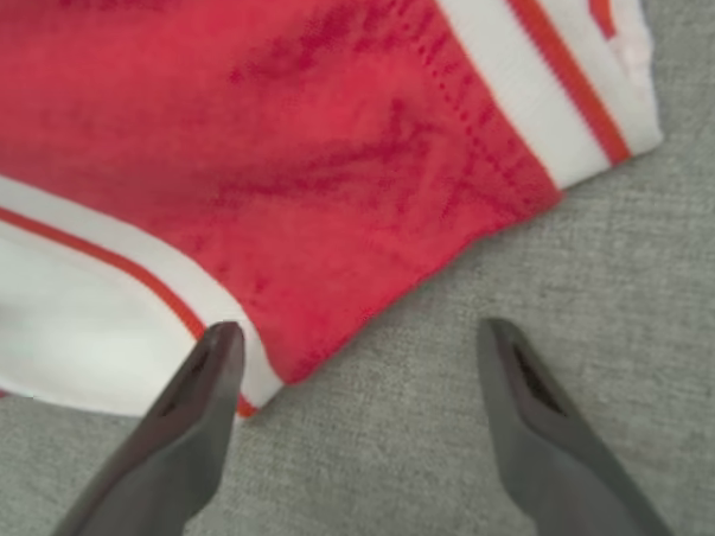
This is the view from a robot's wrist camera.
How far off is point (407, 469) from whoever took this picture? Tell me briefly. Answer: Point (407, 469) lies at roughly 10.4 centimetres from the camera.
Farther one, point (572, 511) or point (327, 509)? Answer in a sentence. Answer: Of point (572, 511) and point (327, 509), the more remote from the camera is point (327, 509).
Tell me the distance from the camera to point (433, 451). Tell me briefly. Answer: The camera is separated from point (433, 451) by 10.3 centimetres.
20 centimetres: is point (485, 331) farther than that from the camera? Answer: No
